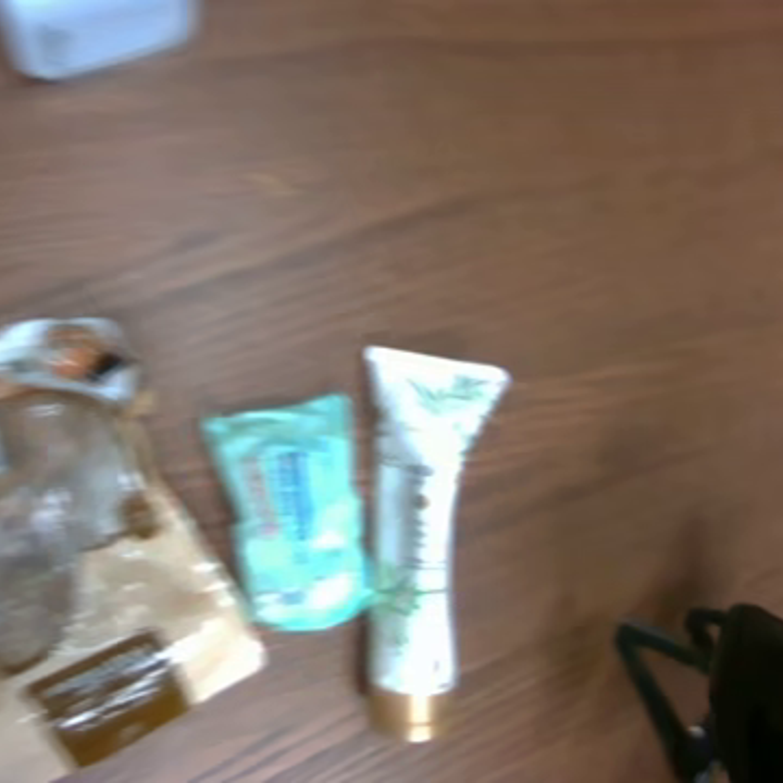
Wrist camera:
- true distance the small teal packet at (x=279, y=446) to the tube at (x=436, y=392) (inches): 3.6
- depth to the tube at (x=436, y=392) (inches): 15.5
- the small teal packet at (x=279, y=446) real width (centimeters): 6.9
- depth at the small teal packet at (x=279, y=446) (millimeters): 381
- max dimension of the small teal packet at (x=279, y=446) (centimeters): 12.0
